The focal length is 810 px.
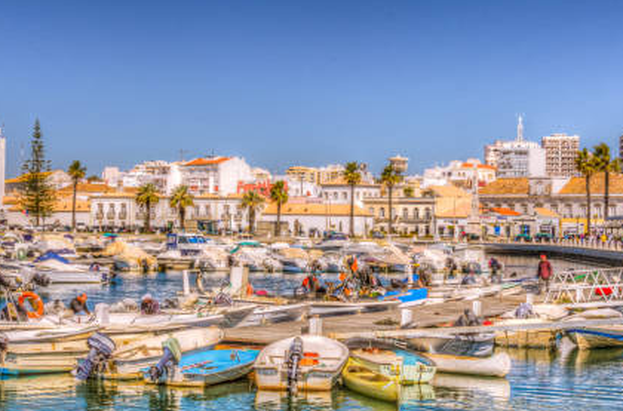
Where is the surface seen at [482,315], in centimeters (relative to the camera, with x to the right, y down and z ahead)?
(734, 473, 3537)

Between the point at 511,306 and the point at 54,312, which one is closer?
the point at 54,312

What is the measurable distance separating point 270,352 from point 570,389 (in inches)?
372

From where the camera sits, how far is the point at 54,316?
28.1 metres

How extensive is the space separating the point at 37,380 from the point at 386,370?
11014 mm

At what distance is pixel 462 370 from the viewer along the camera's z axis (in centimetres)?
2723

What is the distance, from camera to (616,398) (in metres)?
24.7

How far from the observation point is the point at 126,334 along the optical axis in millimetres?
28452

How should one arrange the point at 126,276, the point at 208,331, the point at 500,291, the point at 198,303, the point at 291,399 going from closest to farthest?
the point at 291,399
the point at 208,331
the point at 198,303
the point at 500,291
the point at 126,276

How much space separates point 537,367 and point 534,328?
2.36 metres

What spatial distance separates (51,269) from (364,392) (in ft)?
142

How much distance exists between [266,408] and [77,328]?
27.2 feet

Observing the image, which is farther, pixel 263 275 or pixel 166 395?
pixel 263 275

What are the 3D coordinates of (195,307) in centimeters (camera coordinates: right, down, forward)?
(-495, 436, 3412)

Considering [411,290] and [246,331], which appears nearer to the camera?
[246,331]

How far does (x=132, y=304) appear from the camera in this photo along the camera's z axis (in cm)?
3339

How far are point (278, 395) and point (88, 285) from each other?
39961 millimetres

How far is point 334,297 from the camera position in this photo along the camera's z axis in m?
39.3

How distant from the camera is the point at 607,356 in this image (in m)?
31.6

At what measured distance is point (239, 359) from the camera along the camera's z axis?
25.9 meters

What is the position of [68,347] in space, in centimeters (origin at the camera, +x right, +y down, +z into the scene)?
(-804, 473, 2633)

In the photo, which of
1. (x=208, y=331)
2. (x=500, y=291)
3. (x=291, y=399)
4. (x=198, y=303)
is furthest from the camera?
(x=500, y=291)

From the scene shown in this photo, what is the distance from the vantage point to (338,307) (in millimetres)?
37270
